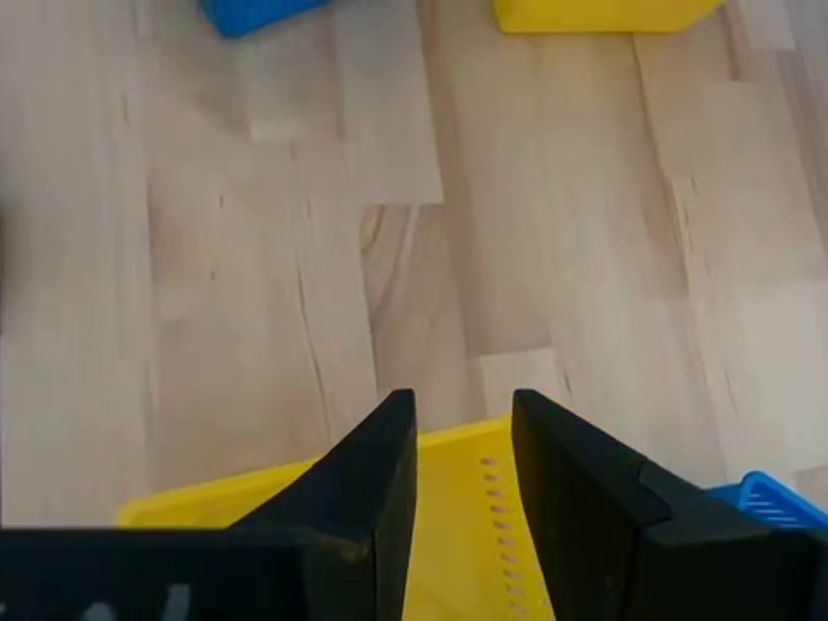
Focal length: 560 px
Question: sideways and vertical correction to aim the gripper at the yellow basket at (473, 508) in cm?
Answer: Needs 1 centimeter to the right and 12 centimeters down to point at the yellow basket at (473, 508).

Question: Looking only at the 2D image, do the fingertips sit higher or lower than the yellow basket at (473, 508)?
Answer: In the 2D image, the fingertips appear higher than the yellow basket at (473, 508).

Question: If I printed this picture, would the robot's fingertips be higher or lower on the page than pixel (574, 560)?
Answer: The robot's fingertips are higher in the picture.

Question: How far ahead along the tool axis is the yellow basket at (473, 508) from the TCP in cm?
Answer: 11 centimeters in the pointing direction.

